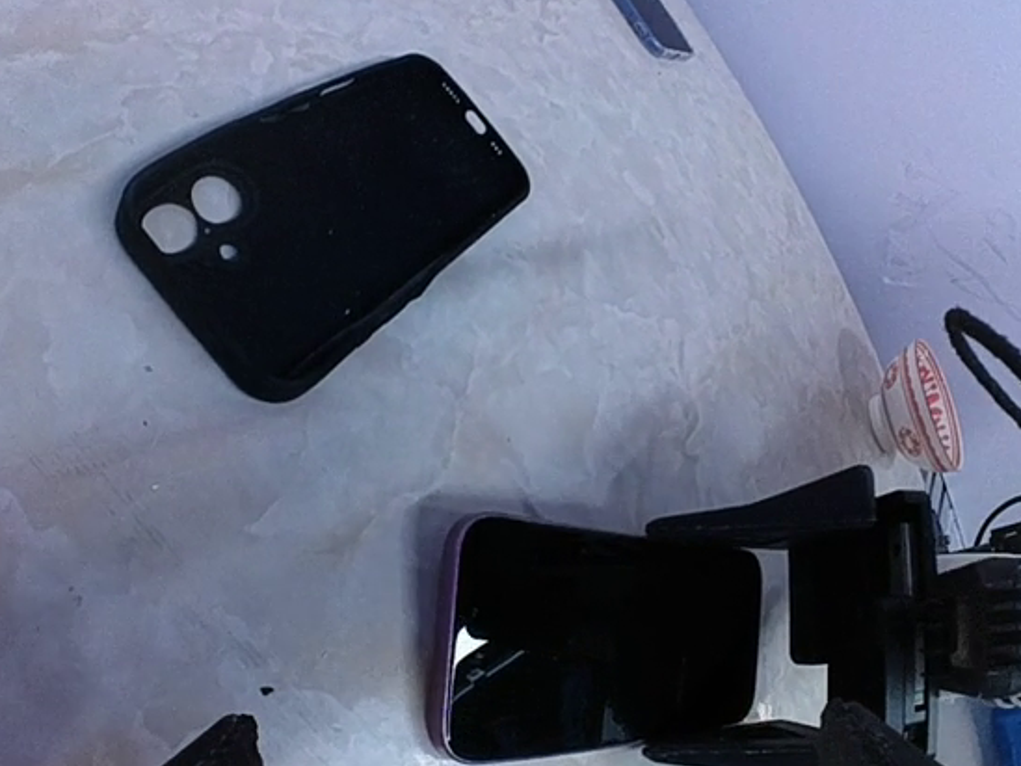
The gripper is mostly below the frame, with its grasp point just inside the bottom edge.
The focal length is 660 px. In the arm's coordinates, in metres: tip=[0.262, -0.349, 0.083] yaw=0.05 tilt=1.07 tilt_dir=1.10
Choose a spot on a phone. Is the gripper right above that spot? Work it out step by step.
Phone: pixel (590, 640)
Where the gripper would land: (332, 729)
Gap right in the image ≈ 0.077 m
Gap up in the image ≈ 0.027 m
Image right, in the arm's axes = (cos(yaw), sin(yaw)) = (cos(0.05), sin(0.05)) = (0.999, 0.050)
Image up, in the arm's axes = (-sin(yaw), cos(yaw)) = (-0.050, 0.999)
Move = gap right · image right + gap up · image up = 0.077 · (0.999, 0.050) + 0.027 · (-0.050, 0.999) = (0.076, 0.031) m
New position = tip + move = (0.262, -0.349) + (0.076, 0.031) = (0.338, -0.318) m
Length of the move = √(0.076² + 0.031²) = 0.082 m
Lined up (within 0.02 m)? 0.082 ≥ 0.02, so no
